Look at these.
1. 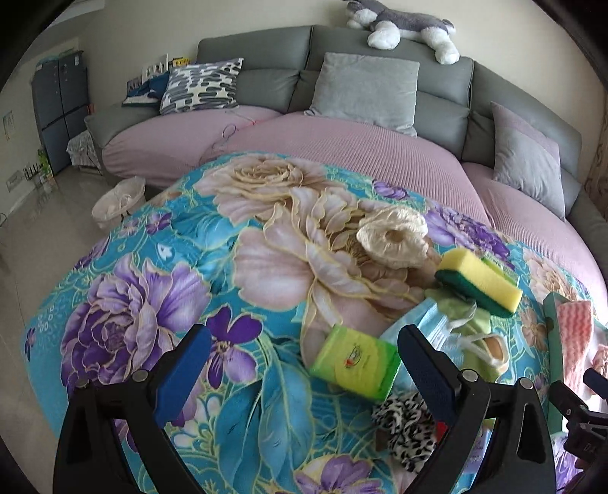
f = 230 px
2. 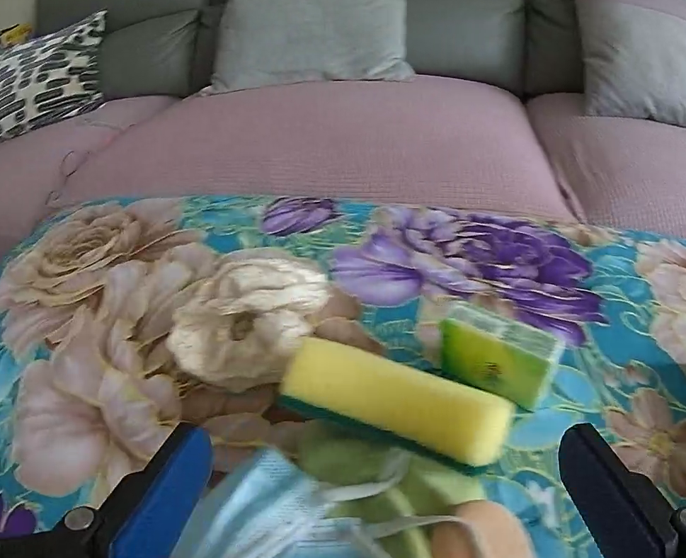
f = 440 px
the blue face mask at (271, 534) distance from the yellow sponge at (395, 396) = 80 mm
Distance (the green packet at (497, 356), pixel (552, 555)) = 106 mm
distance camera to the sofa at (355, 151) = 497 mm
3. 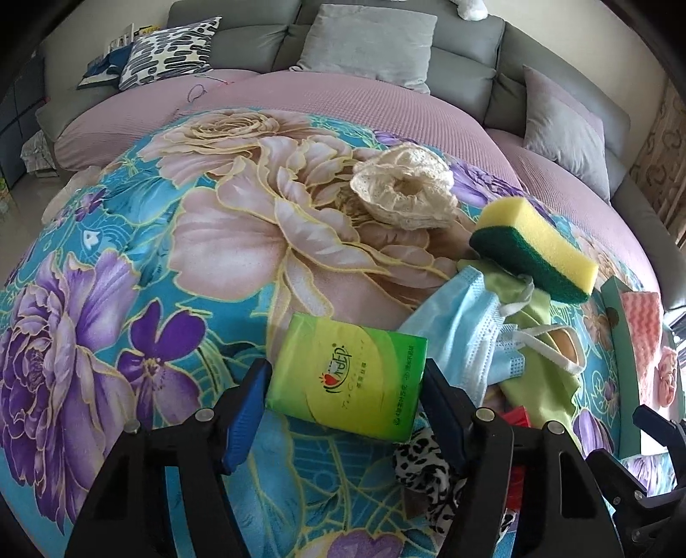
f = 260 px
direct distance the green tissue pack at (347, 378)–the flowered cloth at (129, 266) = 170 mm
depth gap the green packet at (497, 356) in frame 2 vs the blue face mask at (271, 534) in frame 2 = 52 mm
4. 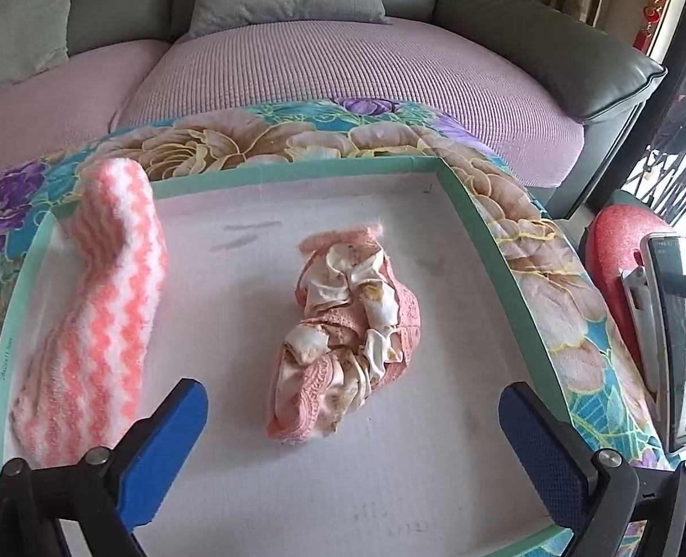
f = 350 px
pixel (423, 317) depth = 186 mm
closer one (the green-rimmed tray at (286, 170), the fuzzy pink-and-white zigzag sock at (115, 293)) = the fuzzy pink-and-white zigzag sock
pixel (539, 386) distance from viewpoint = 145 mm
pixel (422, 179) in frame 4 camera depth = 232 mm
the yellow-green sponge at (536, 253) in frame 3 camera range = 131 mm
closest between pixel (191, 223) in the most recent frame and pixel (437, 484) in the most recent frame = pixel (437, 484) in the most recent frame
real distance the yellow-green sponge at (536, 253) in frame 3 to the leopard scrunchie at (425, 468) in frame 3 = 138 mm
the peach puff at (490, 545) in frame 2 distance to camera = 145 mm
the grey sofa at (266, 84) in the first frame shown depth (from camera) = 864 mm
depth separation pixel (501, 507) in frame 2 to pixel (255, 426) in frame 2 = 61 mm
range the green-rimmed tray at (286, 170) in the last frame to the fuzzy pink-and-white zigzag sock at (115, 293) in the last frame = 128 mm
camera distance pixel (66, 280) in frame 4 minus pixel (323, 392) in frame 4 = 52 mm
